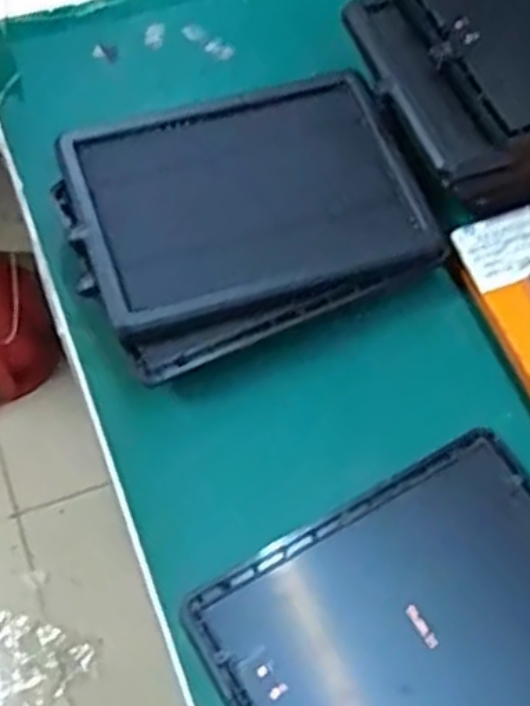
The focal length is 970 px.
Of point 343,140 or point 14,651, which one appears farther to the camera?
point 14,651

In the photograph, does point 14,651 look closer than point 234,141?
No

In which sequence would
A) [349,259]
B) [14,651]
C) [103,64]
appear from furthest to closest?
[14,651], [103,64], [349,259]

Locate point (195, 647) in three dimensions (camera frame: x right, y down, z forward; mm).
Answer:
(-29, 123, 408)

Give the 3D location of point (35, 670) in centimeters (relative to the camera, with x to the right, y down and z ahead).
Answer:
(-26.4, 36.4, 110.9)

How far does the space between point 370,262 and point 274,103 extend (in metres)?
0.104

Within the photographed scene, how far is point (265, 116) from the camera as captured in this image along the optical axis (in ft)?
1.622

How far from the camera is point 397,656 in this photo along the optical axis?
16.17 inches

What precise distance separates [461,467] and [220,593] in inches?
4.82

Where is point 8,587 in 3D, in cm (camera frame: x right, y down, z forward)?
(-30.6, 28.0, 115.5)

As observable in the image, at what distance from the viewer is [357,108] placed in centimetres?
50.0

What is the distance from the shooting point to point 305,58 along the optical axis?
0.569m

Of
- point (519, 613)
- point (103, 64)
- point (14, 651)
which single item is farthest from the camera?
point (14, 651)

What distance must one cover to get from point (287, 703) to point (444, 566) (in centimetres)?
9.0

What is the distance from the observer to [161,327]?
0.435 meters

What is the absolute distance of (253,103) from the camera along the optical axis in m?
0.500

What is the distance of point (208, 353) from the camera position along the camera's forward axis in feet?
1.452

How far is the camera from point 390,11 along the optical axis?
48.9 centimetres

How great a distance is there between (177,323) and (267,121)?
0.125 metres

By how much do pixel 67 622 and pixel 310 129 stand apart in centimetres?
82.2

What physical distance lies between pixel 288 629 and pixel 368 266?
0.558 feet

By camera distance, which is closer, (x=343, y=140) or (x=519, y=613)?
(x=519, y=613)

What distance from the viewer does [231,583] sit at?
0.415m
